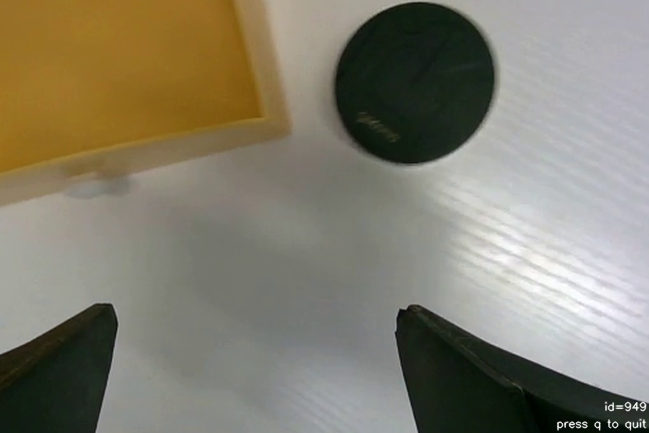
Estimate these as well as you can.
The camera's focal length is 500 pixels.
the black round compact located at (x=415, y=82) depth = 7.7 in
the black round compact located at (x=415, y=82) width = 2.4 in
